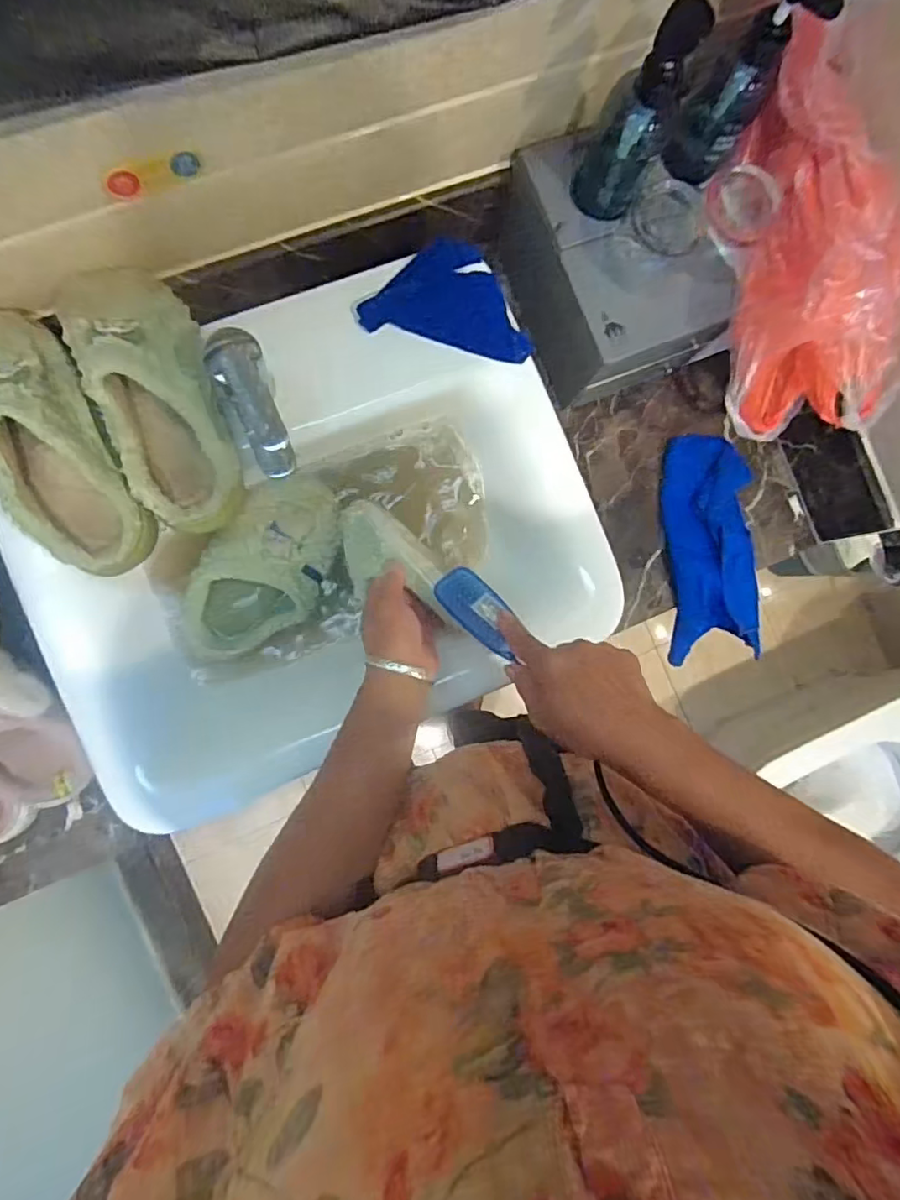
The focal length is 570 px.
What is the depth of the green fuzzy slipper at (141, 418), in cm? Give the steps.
Edges: (106, 272), (211, 531)
Real size across the view ≈ 24.5 cm
Apparent size = √((211 − 106)² + (531 − 272)²) = 279 px
Depth = focal length × real size / apparent size = 570 × 24.5 / 279 = 50.1 cm
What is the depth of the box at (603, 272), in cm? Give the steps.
Edges: (556, 137), (653, 374)
Real size across the view ≈ 28.2 cm
Apparent size = √((653 − 556)² + (374 − 137)²) = 256 px
Depth = focal length × real size / apparent size = 570 × 28.2 / 256 = 62.8 cm
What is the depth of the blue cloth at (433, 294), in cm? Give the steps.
Edges: (356, 309), (532, 349)
Real size across the view ≈ 18.4 cm
Apparent size = √((532 − 356)² + (349 − 309)²) = 180 px
Depth = focal length × real size / apparent size = 570 × 18.4 / 180 = 58.3 cm
